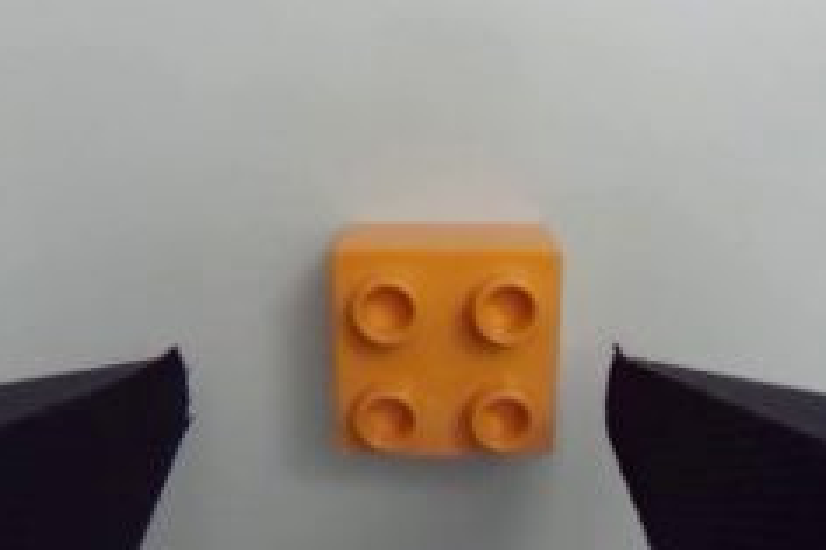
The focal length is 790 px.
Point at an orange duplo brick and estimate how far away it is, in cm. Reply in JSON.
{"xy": [449, 341], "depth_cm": 10.7}
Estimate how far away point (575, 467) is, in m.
0.129
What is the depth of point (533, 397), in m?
0.106
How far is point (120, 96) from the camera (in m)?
0.126
